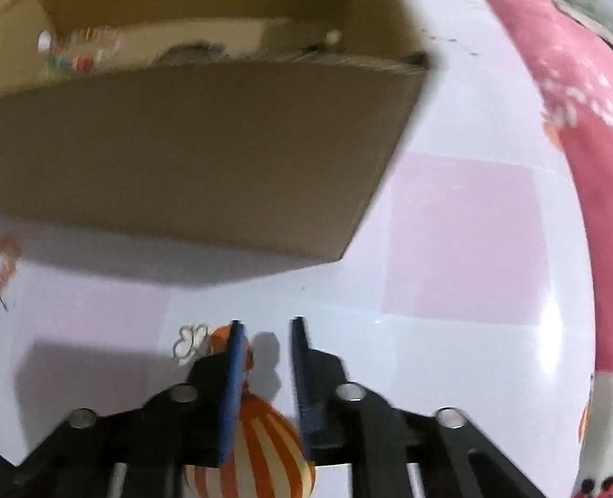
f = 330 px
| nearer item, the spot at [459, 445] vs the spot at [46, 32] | the spot at [459, 445] |
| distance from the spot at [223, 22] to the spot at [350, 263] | 0.21 metres |
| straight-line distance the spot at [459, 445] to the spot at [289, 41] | 0.23 metres |
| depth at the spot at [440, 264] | 0.14 metres |
